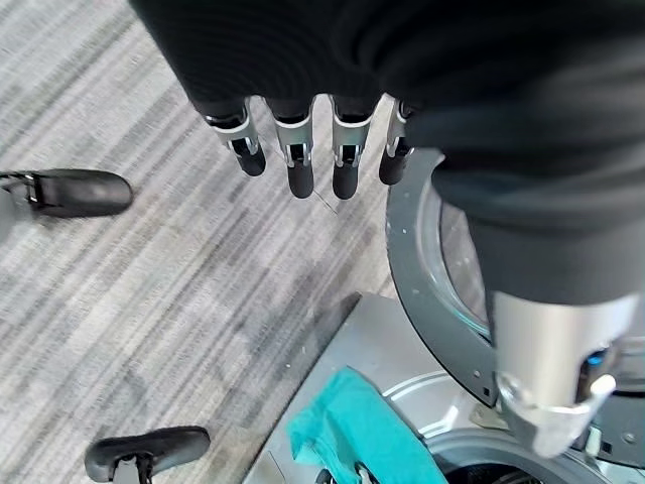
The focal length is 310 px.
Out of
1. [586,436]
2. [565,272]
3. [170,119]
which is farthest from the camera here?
[170,119]

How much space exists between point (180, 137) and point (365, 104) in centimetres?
47.2

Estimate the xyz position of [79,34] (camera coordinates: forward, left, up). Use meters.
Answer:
(0.422, 0.341, 0.307)

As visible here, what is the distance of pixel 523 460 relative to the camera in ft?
1.14

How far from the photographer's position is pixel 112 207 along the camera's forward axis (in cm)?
44.6

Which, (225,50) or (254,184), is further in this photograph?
(254,184)

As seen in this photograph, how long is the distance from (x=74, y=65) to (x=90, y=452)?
543 mm

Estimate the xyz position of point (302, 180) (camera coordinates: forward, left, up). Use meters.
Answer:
(0.166, 0.015, 0.042)

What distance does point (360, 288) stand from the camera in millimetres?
684

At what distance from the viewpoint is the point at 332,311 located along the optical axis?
65.1cm

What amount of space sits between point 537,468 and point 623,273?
0.39 metres

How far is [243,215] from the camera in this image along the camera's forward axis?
1.783ft

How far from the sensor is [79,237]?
1.446 ft

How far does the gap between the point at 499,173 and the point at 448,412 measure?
425mm

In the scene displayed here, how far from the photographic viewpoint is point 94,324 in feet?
1.50

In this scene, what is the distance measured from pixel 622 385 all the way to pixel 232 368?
1.695ft

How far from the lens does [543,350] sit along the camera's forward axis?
0.08 m

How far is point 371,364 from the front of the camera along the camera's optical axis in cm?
51.2

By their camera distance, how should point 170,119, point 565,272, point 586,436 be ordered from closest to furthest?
point 565,272 → point 586,436 → point 170,119

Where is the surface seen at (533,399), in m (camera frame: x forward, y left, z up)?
(0.092, -0.059, -0.041)

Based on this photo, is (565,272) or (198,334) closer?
(565,272)

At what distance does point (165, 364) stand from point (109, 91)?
41.1 centimetres

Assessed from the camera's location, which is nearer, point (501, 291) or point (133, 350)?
point (501, 291)
